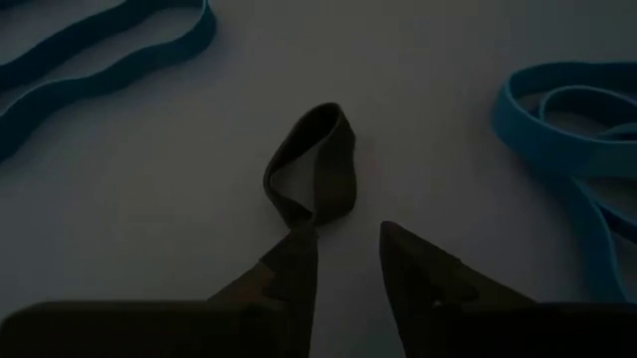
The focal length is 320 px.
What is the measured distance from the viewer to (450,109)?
146mm

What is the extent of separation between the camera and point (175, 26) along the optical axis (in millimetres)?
179

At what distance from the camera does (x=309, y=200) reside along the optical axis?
13.6cm

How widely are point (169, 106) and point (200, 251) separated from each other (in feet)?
0.250

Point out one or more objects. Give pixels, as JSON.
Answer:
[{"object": "black band", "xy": [314, 173]}]

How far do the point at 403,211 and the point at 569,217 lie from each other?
0.205 feet

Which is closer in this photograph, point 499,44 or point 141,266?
point 141,266

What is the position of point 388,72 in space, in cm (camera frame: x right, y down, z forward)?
(3.3, -5.3, 15.7)

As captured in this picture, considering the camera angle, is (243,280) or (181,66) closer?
(243,280)

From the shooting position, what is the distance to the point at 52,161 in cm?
15.5

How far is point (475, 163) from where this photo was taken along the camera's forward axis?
136mm

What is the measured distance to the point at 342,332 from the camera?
0.387 feet

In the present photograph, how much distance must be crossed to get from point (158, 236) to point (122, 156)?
0.046m

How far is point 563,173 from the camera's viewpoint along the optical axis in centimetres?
11.7

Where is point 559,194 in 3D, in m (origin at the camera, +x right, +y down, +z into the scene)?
(0.093, 0.005, 0.124)

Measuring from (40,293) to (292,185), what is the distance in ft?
0.374

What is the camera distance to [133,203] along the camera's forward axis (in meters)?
0.144

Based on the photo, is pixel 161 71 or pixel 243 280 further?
pixel 161 71
